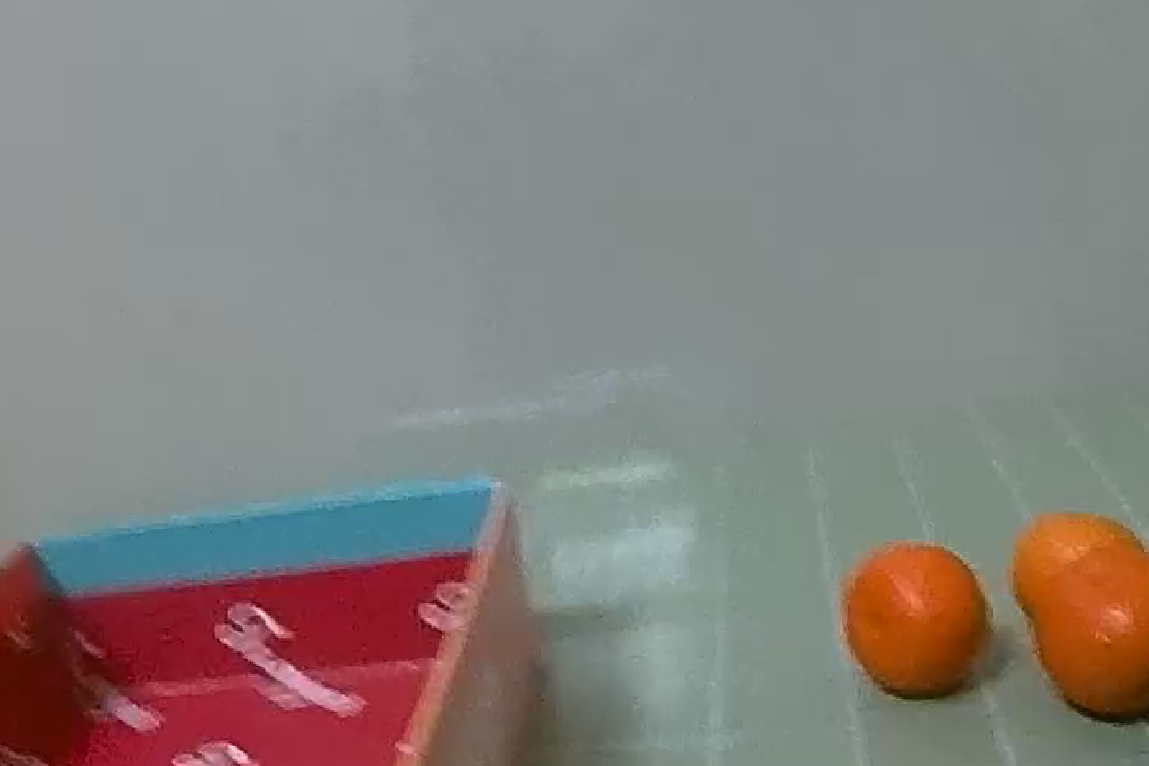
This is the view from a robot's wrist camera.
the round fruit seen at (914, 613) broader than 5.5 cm No.
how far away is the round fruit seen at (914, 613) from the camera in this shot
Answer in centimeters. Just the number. 30.8
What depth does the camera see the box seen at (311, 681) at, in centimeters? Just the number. 37.7
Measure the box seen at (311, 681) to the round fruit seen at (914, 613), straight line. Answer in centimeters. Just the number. 18.7
